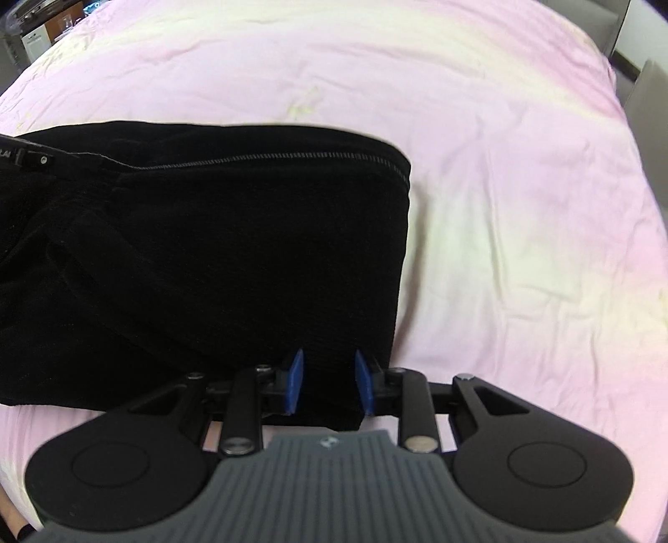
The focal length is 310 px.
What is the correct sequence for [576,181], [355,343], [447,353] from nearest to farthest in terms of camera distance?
[355,343] → [447,353] → [576,181]

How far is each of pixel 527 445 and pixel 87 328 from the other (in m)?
0.230

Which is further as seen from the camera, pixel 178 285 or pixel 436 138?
pixel 436 138

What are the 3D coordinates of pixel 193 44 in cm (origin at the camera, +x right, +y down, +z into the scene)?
(-24.5, -41.3, 38.4)

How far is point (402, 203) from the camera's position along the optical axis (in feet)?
0.709

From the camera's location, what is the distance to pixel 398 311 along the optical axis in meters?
0.209

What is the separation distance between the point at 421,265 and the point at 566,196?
0.209 meters

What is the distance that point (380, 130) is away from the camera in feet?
0.932

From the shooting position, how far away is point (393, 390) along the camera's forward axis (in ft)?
0.305

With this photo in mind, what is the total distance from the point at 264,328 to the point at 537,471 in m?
0.134

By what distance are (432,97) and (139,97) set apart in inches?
15.46

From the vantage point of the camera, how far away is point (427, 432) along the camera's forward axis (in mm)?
62

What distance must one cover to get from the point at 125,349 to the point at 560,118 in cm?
56.1

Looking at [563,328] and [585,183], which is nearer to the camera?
[563,328]

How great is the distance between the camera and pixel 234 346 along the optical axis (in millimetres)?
152

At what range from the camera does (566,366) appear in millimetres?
188

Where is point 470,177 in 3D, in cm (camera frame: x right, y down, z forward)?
(13.0, -9.8, 26.2)

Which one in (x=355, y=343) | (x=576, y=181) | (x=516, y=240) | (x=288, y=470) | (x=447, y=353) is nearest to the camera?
(x=288, y=470)

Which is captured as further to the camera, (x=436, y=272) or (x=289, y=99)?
(x=289, y=99)

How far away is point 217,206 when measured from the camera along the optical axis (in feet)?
0.554

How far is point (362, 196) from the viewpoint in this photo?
203 mm

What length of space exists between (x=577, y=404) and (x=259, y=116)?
0.400 meters

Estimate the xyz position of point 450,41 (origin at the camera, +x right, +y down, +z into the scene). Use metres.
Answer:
(0.202, -0.412, 0.387)
